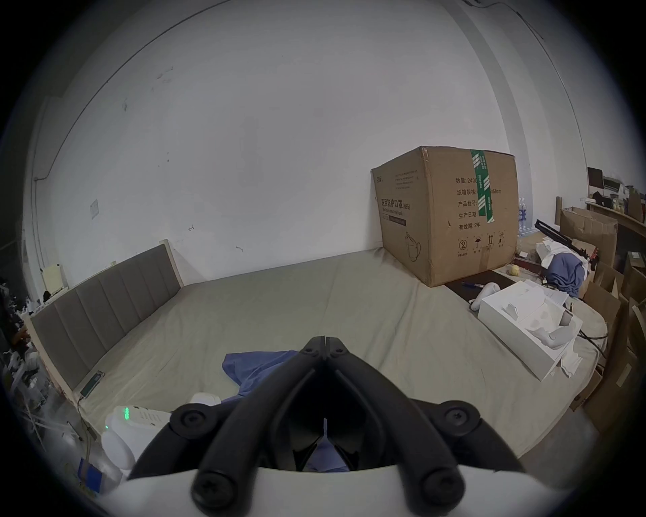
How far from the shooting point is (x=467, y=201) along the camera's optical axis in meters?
0.534

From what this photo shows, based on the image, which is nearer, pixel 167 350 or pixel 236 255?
pixel 167 350

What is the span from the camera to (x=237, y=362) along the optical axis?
0.439 m

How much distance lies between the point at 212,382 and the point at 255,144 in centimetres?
119.9

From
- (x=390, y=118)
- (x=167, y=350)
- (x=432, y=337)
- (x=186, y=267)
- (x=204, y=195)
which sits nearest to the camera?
(x=432, y=337)

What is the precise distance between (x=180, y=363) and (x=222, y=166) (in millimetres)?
1101

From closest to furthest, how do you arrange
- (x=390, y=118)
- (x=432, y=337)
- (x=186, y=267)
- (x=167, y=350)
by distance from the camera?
(x=432, y=337)
(x=167, y=350)
(x=390, y=118)
(x=186, y=267)

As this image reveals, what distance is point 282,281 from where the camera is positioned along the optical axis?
3.138 feet

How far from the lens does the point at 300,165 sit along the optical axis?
1050 mm

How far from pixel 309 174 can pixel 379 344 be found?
98.2 centimetres

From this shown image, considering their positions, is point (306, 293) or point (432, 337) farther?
point (306, 293)

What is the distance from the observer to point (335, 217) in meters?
1.155

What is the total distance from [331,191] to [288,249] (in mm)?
453

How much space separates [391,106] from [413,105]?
17.0 cm

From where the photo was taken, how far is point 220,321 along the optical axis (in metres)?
0.661

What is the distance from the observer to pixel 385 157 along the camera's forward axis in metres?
1.043

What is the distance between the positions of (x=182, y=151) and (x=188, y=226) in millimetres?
541

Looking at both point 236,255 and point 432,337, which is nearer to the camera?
point 432,337

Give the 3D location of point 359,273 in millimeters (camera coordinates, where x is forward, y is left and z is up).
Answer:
(874, -172, -66)

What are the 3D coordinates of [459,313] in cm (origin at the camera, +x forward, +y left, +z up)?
(45.4, -39.9, -15.9)

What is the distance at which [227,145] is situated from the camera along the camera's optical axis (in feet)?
3.213

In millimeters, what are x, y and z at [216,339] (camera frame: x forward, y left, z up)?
(548, 361, -274)

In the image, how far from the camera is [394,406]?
0.049 m
